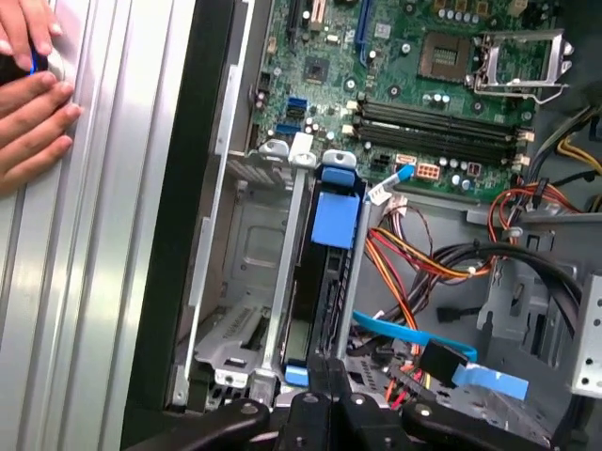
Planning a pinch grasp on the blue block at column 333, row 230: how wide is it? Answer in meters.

About 0.022m.

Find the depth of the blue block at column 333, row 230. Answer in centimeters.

About 19.4cm.

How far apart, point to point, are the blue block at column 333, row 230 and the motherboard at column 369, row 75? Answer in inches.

About 7.9in.

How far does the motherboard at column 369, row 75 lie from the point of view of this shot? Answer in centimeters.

About 33.3cm.

